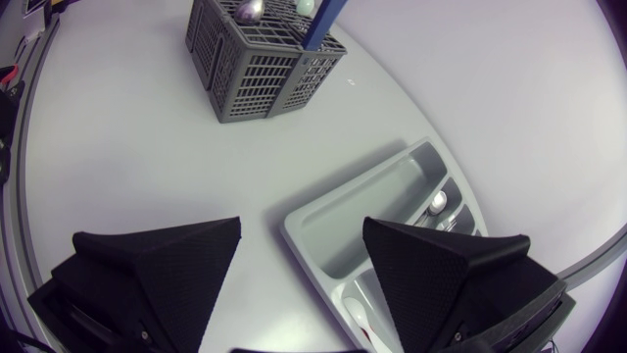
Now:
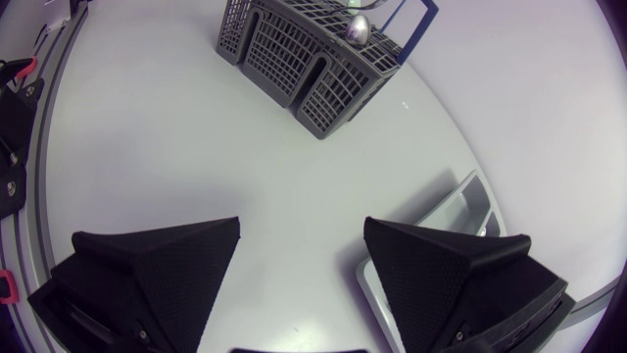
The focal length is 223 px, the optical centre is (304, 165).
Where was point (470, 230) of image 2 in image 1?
[424, 193]
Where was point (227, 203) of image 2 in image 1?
[165, 165]
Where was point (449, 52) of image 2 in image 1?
[401, 30]
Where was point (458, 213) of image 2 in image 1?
[413, 178]
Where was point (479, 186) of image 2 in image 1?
[432, 152]
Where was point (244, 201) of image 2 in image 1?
[179, 163]
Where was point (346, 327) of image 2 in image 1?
[280, 284]
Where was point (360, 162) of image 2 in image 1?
[293, 129]
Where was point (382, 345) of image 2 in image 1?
[327, 309]
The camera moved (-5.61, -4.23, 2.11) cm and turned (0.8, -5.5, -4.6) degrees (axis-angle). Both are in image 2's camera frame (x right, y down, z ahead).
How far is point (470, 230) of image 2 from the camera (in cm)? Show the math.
Match in image 1: (424, 193)
Lens distortion: too large to triangulate
Depth ≈ 28.9 cm
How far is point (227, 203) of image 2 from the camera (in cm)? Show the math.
Match in image 1: (165, 165)
Lens distortion: too large to triangulate
Depth ≈ 19.3 cm
